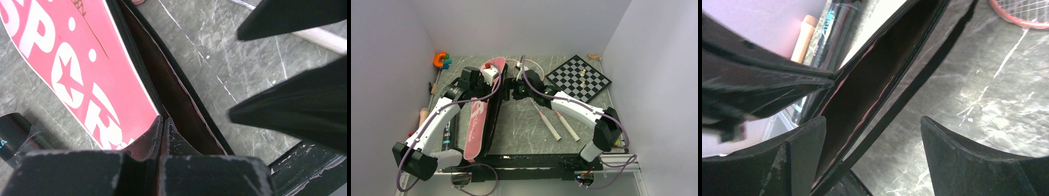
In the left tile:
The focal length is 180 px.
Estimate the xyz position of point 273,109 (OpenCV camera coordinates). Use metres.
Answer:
(0.053, 0.005, 0.093)

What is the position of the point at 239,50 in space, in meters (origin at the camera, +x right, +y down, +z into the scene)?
(0.132, -0.096, 0.348)

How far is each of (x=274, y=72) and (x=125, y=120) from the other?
308mm

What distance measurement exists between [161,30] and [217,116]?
20.3cm

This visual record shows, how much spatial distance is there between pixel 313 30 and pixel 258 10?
0.274 meters

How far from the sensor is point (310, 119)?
92 millimetres

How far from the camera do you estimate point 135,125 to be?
193 mm

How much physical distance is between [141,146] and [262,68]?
341 mm

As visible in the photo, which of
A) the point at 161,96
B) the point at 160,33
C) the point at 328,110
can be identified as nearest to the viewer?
the point at 328,110

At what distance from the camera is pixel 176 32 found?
0.346 m

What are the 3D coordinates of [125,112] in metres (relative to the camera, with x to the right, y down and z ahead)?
(-0.052, 0.015, 0.194)

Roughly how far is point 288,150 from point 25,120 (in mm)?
527

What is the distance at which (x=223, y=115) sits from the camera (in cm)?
35.7

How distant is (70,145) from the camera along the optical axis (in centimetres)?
36.0

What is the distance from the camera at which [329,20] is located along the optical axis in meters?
0.131

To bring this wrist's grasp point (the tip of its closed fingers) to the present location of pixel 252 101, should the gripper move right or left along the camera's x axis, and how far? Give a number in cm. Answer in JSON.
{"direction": "right", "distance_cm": 5.1}

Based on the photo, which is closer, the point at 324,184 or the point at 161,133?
the point at 161,133

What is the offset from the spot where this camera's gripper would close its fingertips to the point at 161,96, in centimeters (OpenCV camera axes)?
(-0.6, -2.1, 4.6)

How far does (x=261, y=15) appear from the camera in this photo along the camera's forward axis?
0.457 feet

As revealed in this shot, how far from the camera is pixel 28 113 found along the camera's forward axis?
0.356 meters

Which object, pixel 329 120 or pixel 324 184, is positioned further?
pixel 324 184

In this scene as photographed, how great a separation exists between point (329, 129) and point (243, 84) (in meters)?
0.270

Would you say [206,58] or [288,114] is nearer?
[288,114]

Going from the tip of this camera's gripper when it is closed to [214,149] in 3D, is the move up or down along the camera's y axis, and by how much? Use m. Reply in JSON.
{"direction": "down", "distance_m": 0.046}

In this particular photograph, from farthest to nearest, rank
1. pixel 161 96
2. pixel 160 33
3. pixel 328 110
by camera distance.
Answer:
1. pixel 160 33
2. pixel 161 96
3. pixel 328 110

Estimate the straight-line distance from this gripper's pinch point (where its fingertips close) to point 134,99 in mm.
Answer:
49

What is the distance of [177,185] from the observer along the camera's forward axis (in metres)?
0.031
